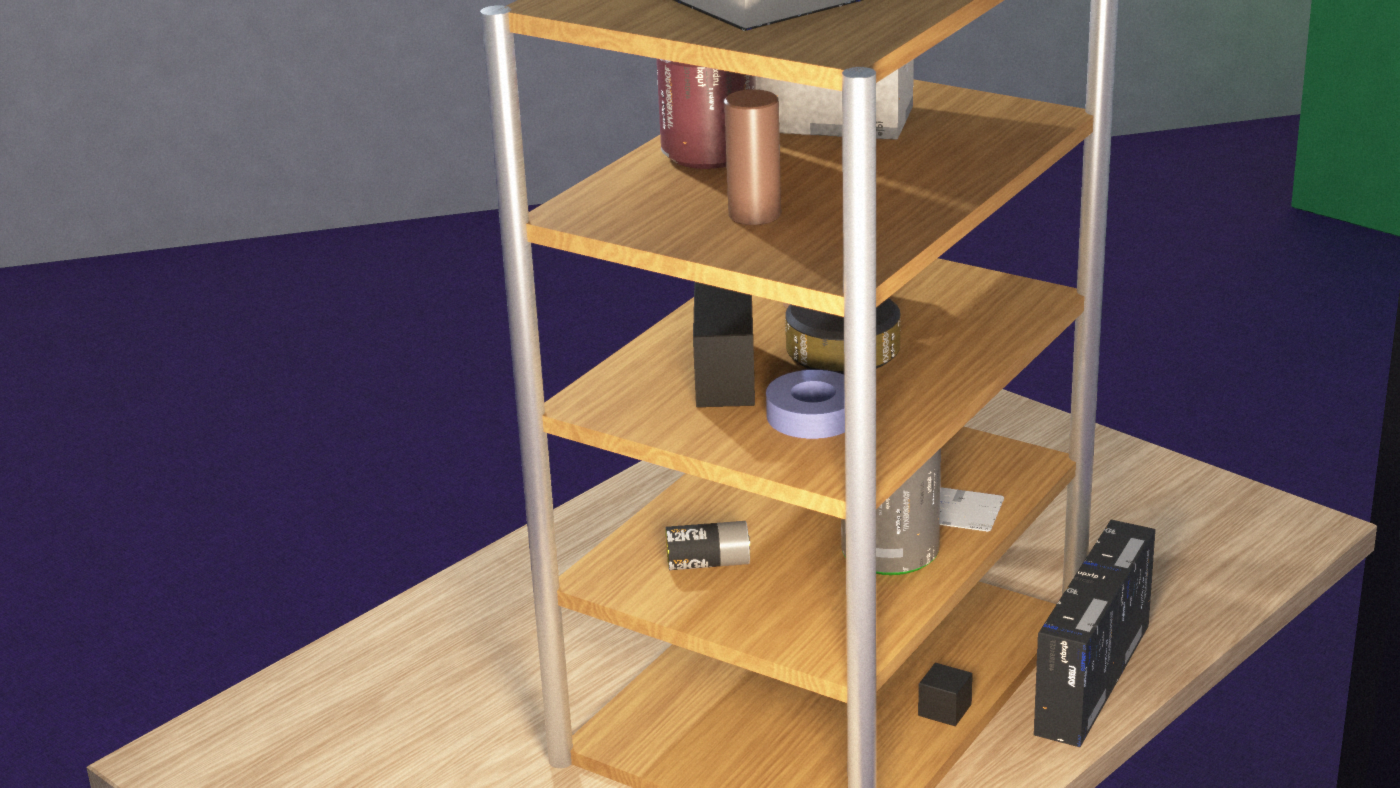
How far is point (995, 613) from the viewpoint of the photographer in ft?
5.937

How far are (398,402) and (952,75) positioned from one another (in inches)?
66.12

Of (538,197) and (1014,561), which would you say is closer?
(1014,561)

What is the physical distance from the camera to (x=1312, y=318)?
169.64 inches

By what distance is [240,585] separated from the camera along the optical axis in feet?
11.777

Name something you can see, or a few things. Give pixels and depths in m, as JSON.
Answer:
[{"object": "block", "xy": [945, 694], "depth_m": 1.664}]

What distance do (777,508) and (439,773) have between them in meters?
0.336

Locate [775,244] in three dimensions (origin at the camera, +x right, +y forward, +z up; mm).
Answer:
(50, 1409, 99)

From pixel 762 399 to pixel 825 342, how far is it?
64 mm

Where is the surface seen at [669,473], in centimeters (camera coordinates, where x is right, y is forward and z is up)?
(-2.9, 206.5, -7.7)

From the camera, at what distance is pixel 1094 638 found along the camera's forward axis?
1640mm

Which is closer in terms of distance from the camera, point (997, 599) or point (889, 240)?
point (889, 240)

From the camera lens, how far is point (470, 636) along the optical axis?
1.833 meters

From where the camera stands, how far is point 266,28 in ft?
15.301

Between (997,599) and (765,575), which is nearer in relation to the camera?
(765,575)

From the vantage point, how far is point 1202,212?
15.729 feet

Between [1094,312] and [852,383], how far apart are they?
389 mm

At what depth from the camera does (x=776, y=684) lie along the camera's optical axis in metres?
1.732
